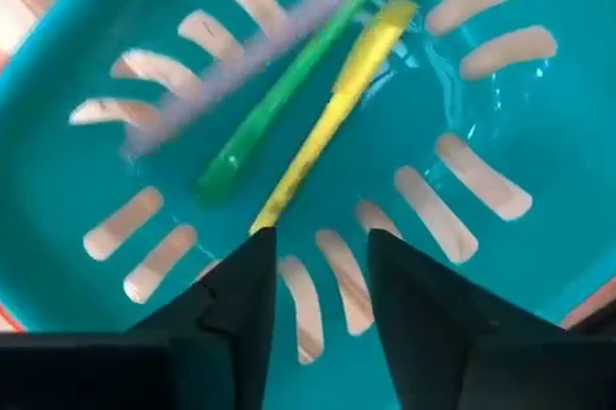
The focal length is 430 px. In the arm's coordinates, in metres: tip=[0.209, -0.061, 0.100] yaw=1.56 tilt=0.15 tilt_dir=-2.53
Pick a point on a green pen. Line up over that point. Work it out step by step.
Green pen: at (285, 93)
Where the gripper would land: (330, 164)
Gap right in the image ≈ -0.021 m
Gap up in the image ≈ 0.036 m
Image right, in the arm's axes = (cos(yaw), sin(yaw)) = (cos(1.56), sin(1.56)) = (0.011, 1.000)
Image up, in the arm's axes = (-sin(yaw), cos(yaw)) = (-1.000, 0.011)
Move = gap right × image right + gap up × image up = -0.021 × (0.011, 1.000) + 0.036 × (-1.000, 0.011) = (-0.036, -0.021) m
New position = tip + move = (0.209, -0.061) + (-0.036, -0.021) = (0.173, -0.082) m
Length of the move = √((-0.036)² + (-0.021)²) = 0.042 m
Lined up before the move (within 0.02 m)? 0.042 ≥ 0.02, so no
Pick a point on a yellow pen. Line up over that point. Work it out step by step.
Yellow pen: at (327, 113)
Where the gripper would land: (330, 164)
Gap right in the image ≈ -0.002 m
Gap up in the image ≈ 0.026 m
Image right, in the arm's axes = (cos(yaw), sin(yaw)) = (cos(1.56), sin(1.56)) = (0.011, 1.000)
Image up, in the arm's axes = (-sin(yaw), cos(yaw)) = (-1.000, 0.011)
Move = gap right × image right + gap up × image up = -0.002 × (0.011, 1.000) + 0.026 × (-1.000, 0.011) = (-0.026, -0.002) m
New position = tip + move = (0.209, -0.061) + (-0.026, -0.002) = (0.183, -0.063) m
Length of the move = √((-0.026)² + (-0.002)²) = 0.026 m
Lined up before the move (within 0.02 m)? 0.026 ≥ 0.02, so no
